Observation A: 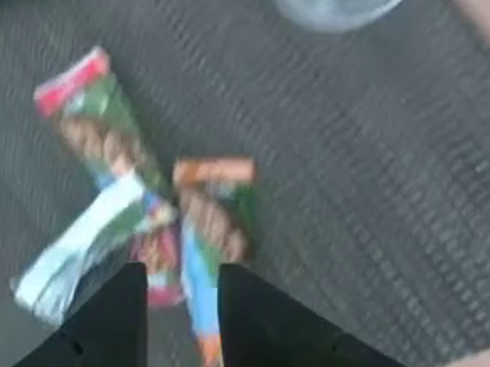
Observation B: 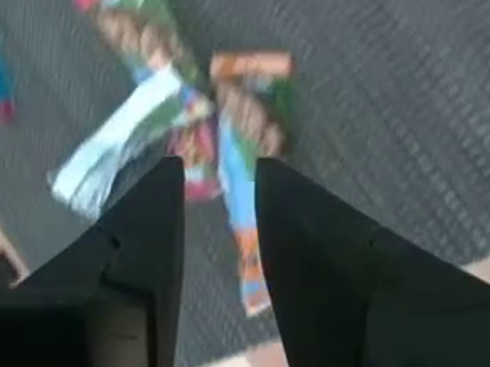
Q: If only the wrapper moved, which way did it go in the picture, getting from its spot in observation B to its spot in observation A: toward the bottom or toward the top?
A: toward the bottom
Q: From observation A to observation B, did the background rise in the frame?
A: yes
